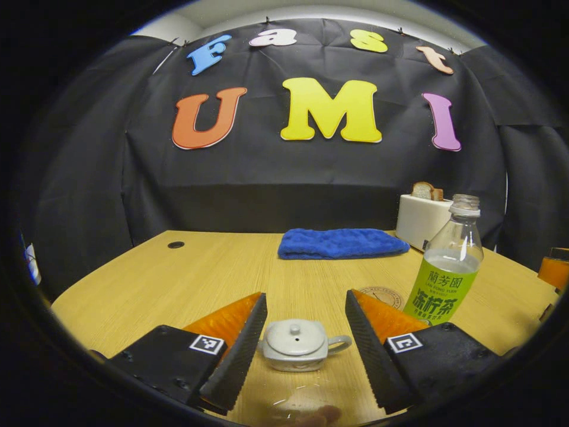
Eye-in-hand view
I want to know how far the spot at 453,194 is from the camera. 515 mm
Depth to the spot at 333,206, please. 587 mm
what is distance of the spot at 200,131 to the camera 592 mm
Could you check if the spot at 156,214 is closer to the camera than 300 mm? Return a boolean. False
Work out which of the spot at 176,199 and the spot at 337,283 is closer to the camera. The spot at 337,283
